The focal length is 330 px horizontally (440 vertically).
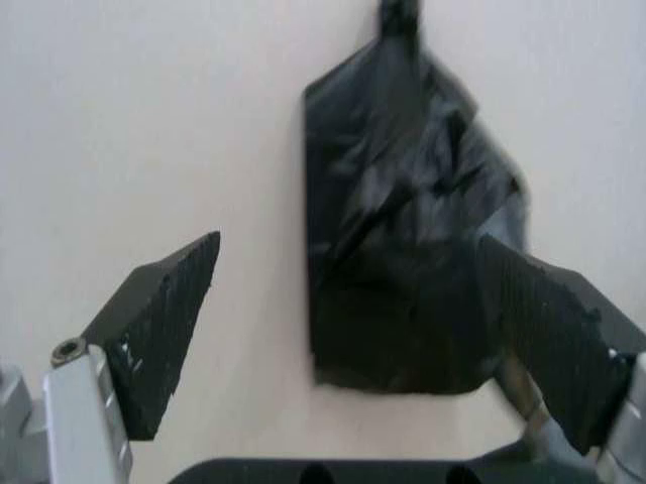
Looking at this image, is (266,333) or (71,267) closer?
(71,267)

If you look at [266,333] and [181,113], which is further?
[266,333]

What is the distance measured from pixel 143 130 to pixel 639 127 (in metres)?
0.947

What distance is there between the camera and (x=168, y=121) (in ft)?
1.358

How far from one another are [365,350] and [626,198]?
68.2 centimetres

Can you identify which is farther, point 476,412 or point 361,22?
point 476,412

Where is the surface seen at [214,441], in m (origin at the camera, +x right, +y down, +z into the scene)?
(-0.174, 0.245, 0.532)

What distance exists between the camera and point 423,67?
17.58 inches

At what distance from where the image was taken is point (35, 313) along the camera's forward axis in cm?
41.2

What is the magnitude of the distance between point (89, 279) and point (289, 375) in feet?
1.019

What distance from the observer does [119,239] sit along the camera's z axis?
425 mm

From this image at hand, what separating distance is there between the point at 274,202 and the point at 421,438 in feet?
1.629

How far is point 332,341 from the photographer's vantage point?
0.488 m

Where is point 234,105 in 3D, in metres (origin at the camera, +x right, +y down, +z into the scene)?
(-0.115, -0.138, 0.435)

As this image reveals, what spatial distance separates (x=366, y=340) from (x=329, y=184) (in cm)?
18.7

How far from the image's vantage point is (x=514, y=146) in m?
0.595

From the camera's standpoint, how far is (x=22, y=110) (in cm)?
36.5

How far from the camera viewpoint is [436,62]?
0.514 metres

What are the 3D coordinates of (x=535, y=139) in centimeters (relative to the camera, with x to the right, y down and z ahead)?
(40.5, -14.6, 60.7)

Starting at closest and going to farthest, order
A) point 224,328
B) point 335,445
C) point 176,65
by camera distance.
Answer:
point 176,65 → point 224,328 → point 335,445

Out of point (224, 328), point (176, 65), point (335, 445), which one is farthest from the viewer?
point (335, 445)

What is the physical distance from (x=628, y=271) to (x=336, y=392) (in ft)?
2.459

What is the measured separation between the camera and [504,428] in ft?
2.467
